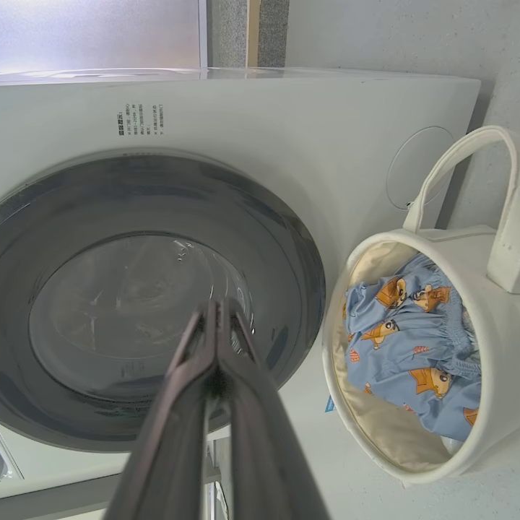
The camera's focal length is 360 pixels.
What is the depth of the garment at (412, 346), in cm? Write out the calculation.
Real size ≈ 18.4 cm
Edge pixels: (408, 260), (416, 413)
Size in the image = √((416 - 408)² + (413 - 260)²) = 153 px
Distance from the camera = focal length × real size / size in the image = 360 × 18.4 / 153 = 43.3 cm
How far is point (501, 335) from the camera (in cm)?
28.4
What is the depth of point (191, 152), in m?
0.395
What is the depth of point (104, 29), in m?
0.944
